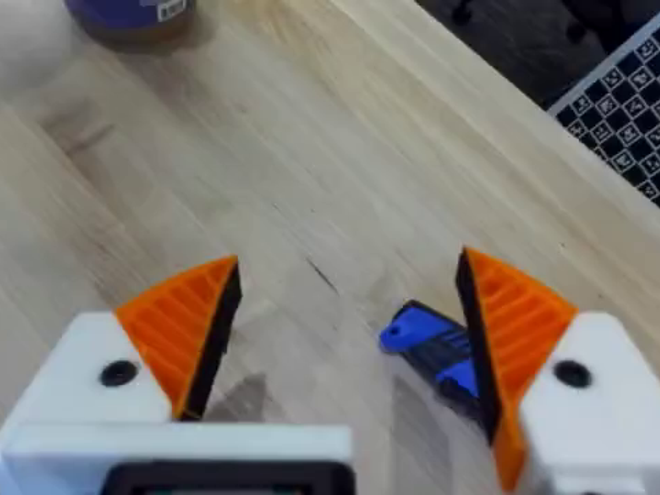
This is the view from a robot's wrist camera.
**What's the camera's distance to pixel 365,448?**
0.353 metres

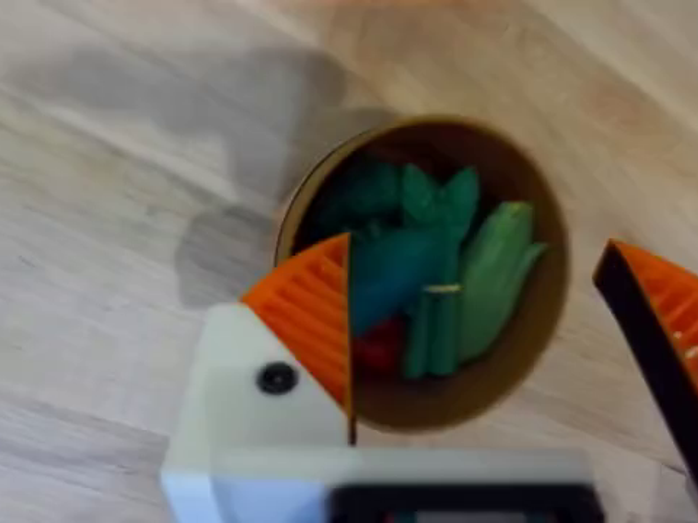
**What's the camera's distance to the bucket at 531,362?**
0.267 metres

